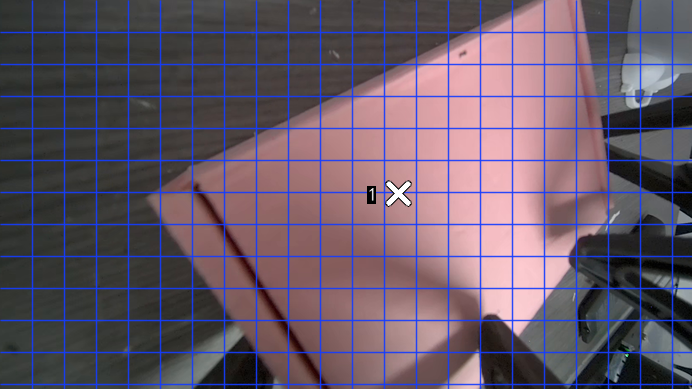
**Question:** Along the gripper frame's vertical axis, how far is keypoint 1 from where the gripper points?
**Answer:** Up by 5 centimeters.

